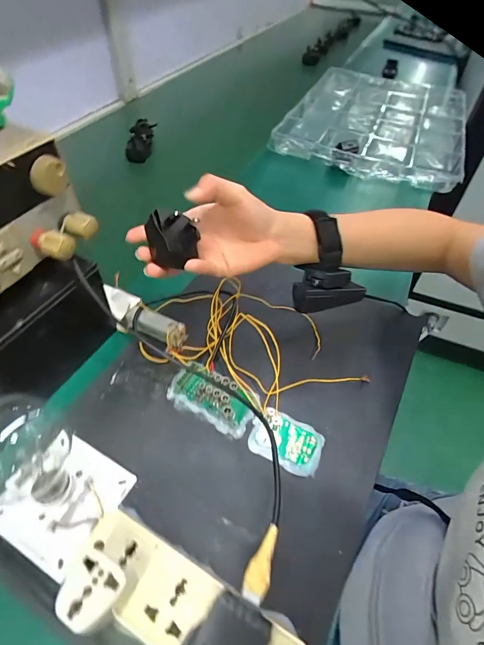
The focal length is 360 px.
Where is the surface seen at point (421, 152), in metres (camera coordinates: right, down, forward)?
(0.371, -0.352, 0.751)

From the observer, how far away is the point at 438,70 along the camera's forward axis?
1.280 meters

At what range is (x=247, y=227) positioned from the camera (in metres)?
0.335

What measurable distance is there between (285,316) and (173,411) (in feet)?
0.582

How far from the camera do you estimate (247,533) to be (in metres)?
0.306

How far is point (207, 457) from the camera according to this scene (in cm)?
34.3

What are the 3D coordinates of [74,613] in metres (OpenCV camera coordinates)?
(-0.102, 0.177, 0.222)

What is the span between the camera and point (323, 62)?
1.259 m

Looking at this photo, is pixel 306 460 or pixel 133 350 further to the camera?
pixel 133 350

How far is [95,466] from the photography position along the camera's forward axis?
1.079 ft

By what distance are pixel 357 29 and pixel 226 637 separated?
5.963ft

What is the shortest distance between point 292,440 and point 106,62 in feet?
3.500

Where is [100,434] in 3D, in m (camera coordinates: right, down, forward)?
(-0.136, 0.108, 0.349)

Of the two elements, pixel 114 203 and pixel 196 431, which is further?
pixel 114 203

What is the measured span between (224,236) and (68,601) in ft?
0.959

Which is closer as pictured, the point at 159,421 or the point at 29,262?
the point at 29,262

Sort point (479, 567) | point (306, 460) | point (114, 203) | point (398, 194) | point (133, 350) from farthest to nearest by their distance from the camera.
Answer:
point (114, 203) > point (398, 194) > point (133, 350) > point (306, 460) > point (479, 567)

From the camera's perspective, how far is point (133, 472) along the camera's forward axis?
32.9 centimetres

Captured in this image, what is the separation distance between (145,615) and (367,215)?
1.293ft

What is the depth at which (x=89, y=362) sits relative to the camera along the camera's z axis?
1.333 ft

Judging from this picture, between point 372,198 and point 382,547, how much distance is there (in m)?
0.599

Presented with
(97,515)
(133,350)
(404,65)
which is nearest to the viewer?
(97,515)

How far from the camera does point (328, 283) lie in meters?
0.359
